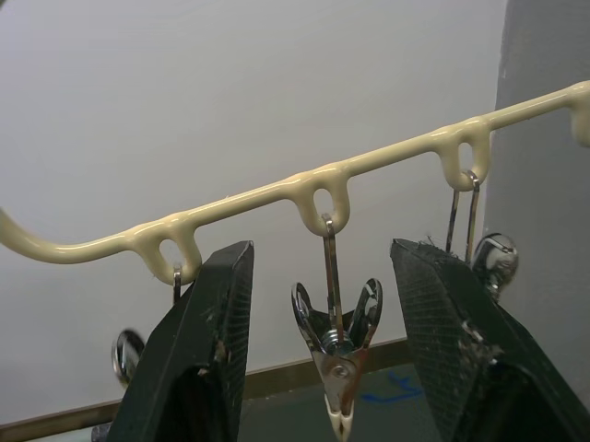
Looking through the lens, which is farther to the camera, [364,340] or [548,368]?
[364,340]

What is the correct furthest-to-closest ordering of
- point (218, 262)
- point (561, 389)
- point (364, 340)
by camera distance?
point (364, 340) > point (218, 262) > point (561, 389)

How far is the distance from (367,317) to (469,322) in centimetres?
5.5

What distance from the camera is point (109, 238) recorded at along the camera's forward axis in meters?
0.100

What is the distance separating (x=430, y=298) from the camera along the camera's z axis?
0.253 feet

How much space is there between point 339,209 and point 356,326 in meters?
0.039

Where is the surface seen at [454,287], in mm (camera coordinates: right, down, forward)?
(32, 14, 70)

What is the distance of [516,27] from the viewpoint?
2.295 ft

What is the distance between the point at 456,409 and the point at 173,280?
7.2cm

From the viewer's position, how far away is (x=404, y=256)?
97 millimetres

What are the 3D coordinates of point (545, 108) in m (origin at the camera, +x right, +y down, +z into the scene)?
(0.081, -0.036, 0.113)

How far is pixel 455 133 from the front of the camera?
0.346 feet

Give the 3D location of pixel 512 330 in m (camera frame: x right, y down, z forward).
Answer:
(0.039, 0.020, 0.063)

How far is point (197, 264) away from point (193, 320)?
0.098 ft

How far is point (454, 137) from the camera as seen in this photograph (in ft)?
0.346

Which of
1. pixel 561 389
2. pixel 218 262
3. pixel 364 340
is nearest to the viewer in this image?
pixel 561 389

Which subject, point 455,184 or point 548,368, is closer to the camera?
point 548,368

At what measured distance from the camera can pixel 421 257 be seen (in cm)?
8.4

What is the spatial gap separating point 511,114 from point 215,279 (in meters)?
0.104

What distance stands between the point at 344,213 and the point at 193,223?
4.6 centimetres

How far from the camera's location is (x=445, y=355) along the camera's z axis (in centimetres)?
6.9

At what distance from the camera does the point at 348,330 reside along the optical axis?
11.4 cm
